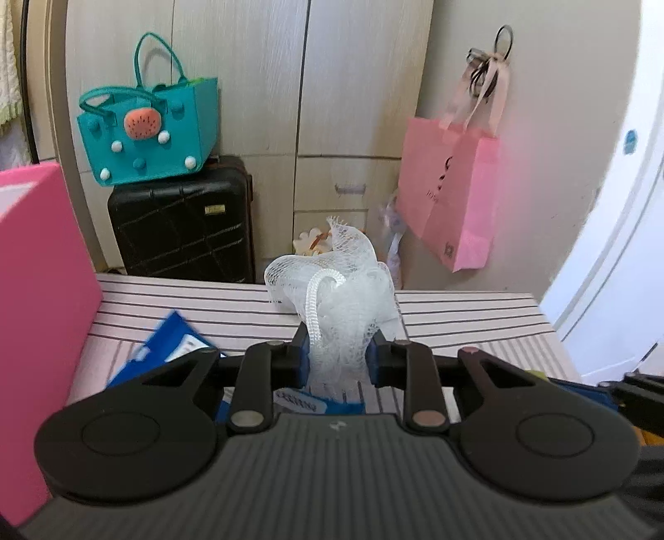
1. Would the teal felt bag near (149, 133) be more than 360 mm from the camera in this shot? Answer yes or no.
yes
2. Is it more than 400 mm from the camera to the spot at (361, 81)? Answer yes or no.
yes
3. Can you tell me which is farther away, the black suitcase near (183, 219) or the pink paper bag near (452, 195)?
the black suitcase
4. Q: distance between the teal felt bag near (149, 133) and the striped table near (477, 320) in millimetres?
654 mm
5. What is the depth value of the striped table near (477, 320) in millimetres?
229 mm
6. What's the distance between the pink paper bag near (452, 195) and the spot at (361, 81) in millimetres?
443 mm
7. Judging by depth only, is the spot at (567, 303) nearer to the viewer than the blue packet near (166, 344)? Answer yes or no.
no
8. how far away is the spot at (166, 263) from the camera in this shot
In millimetres, please.
697 mm
